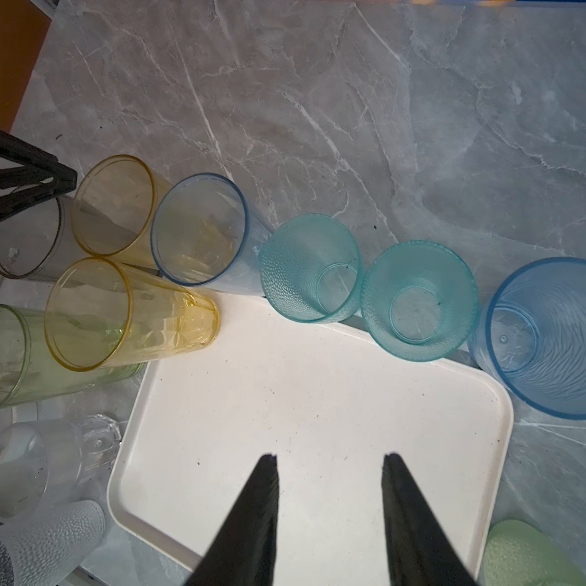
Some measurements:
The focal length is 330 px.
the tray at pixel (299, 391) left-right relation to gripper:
Left.
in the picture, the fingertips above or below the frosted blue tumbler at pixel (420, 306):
Below.
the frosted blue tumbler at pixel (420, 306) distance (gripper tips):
25.8cm.
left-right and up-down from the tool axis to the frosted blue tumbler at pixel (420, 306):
Right 9.0cm, down 8.3cm.
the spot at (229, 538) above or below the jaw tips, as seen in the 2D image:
Below.
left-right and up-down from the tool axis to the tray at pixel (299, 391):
Left 3.5cm, down 16.6cm.
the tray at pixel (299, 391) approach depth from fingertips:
20.2cm.
